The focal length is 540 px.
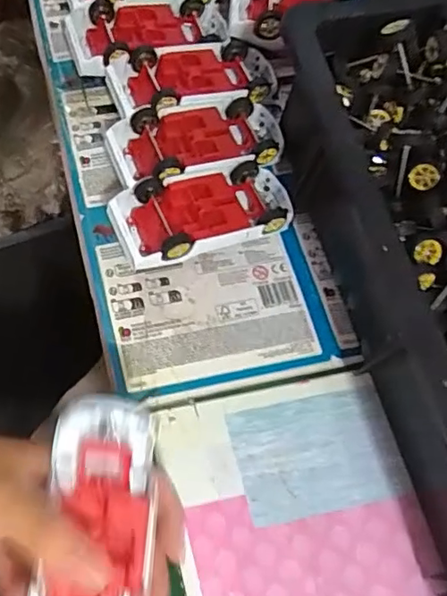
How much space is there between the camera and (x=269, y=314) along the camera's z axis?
0.389 meters

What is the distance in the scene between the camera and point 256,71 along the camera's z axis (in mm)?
460

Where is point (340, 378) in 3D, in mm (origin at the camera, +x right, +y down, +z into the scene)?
(70, 54, 380)

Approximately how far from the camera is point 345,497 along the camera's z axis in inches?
13.77

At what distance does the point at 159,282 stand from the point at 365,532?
7.90 inches

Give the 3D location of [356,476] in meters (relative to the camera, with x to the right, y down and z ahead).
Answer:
(0.076, 0.112, 0.357)

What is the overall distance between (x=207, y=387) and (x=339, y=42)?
244 mm

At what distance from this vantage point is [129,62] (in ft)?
1.346

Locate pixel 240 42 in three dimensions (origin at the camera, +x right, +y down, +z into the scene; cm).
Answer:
(0.5, -20.2, 45.4)

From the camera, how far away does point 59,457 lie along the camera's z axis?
0.256 meters

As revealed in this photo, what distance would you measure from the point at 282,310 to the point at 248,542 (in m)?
0.153

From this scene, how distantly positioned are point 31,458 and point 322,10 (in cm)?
33.1

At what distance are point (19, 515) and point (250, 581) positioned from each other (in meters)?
0.156

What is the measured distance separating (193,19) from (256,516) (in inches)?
15.01

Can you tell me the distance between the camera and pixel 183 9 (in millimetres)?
449

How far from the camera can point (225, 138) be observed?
1.332 ft

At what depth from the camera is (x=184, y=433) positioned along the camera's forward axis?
34.4 cm

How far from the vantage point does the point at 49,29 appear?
1.454ft
